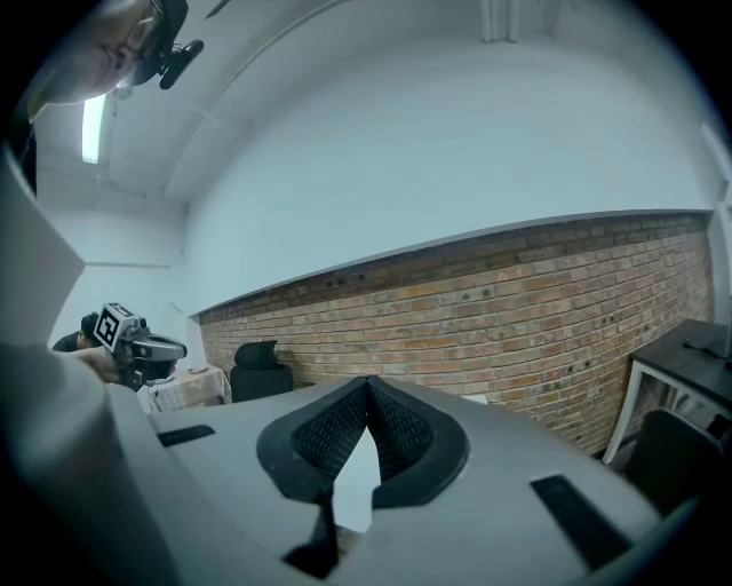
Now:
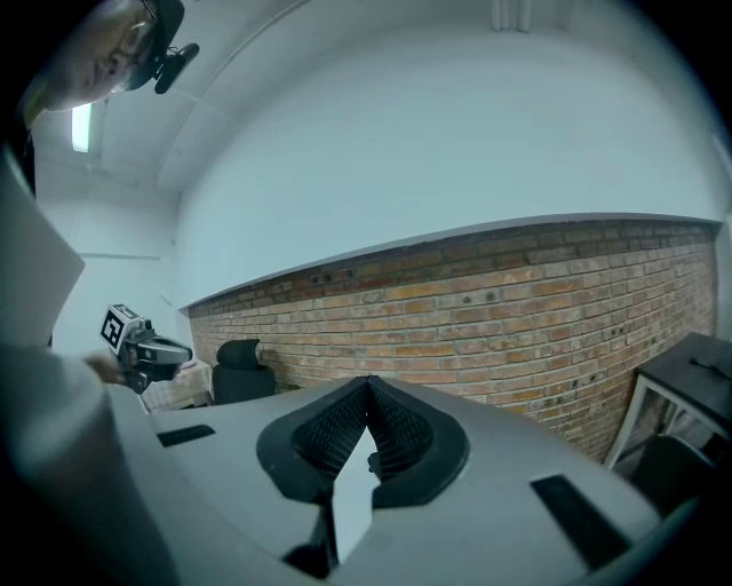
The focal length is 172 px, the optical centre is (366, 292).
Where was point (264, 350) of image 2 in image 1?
[280, 351]
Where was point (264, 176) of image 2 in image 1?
[278, 190]
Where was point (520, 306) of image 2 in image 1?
[514, 300]
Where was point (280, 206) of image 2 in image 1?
[296, 218]
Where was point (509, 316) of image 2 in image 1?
[504, 309]
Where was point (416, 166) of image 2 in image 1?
[418, 182]
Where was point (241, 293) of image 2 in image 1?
[256, 298]
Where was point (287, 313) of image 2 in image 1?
[303, 315]
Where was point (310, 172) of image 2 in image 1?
[322, 186]
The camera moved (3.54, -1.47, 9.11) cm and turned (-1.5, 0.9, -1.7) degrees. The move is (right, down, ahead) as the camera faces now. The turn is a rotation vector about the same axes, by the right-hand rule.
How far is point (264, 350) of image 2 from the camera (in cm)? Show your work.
Match in image 1: (280, 351)
Lens distortion: too large to triangulate
Estimated depth ≈ 101.1 cm
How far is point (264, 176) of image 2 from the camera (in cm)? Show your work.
Match in image 1: (278, 190)
Lens distortion: too large to triangulate
Estimated depth ≈ 77.9 cm
